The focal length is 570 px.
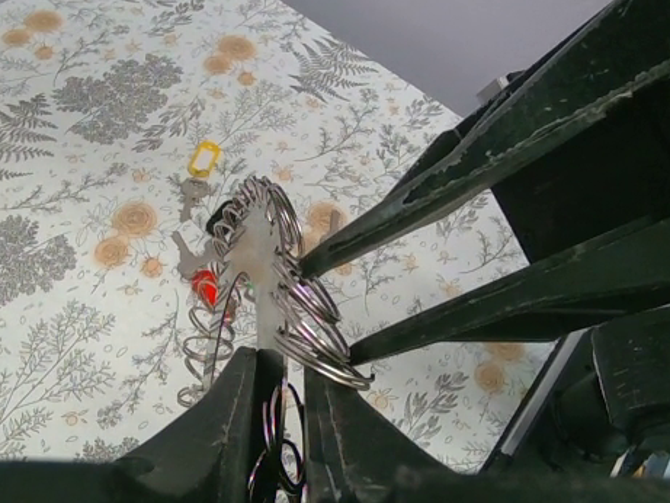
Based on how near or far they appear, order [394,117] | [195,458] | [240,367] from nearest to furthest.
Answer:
[195,458]
[240,367]
[394,117]

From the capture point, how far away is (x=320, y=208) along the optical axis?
0.568m

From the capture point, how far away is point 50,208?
49.7 cm

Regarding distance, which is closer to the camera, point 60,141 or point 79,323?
point 79,323

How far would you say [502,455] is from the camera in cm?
45.8

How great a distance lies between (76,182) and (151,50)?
21.3 cm

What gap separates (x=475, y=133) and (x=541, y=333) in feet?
0.230

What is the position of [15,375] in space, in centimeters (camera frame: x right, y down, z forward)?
(-24.3, 9.4, 40.5)

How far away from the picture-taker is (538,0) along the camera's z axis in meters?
0.628

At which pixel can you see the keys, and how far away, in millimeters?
(202, 285), 481 millimeters

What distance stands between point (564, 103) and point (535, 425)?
405mm

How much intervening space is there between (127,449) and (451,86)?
1.894ft

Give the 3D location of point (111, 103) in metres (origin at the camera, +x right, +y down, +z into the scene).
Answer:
(-0.235, -0.154, 0.587)

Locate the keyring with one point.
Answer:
(294,317)

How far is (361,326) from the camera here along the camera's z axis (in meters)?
0.500

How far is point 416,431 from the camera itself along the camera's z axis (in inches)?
17.91

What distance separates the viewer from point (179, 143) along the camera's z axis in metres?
0.576

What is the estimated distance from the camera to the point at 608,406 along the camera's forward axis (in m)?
0.391

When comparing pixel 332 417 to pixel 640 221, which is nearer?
pixel 332 417
